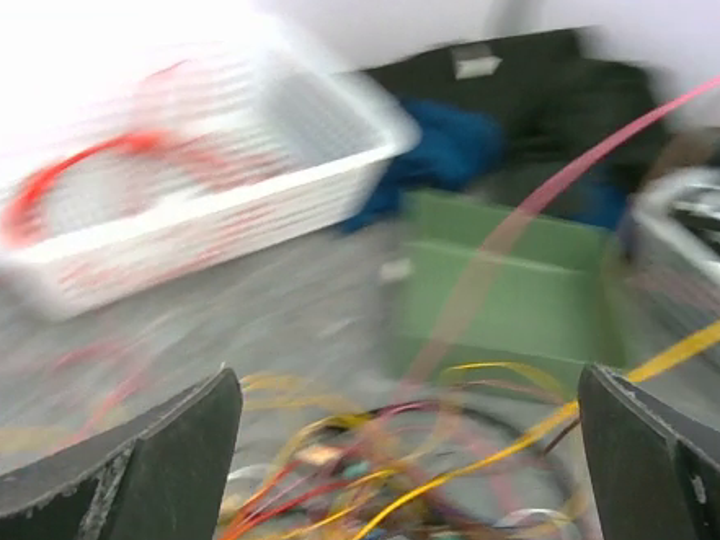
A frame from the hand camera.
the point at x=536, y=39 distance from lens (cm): 79.6
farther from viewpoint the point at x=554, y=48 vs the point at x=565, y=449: point at x=554, y=48
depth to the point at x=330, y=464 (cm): 44.8
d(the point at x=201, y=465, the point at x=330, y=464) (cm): 33.9
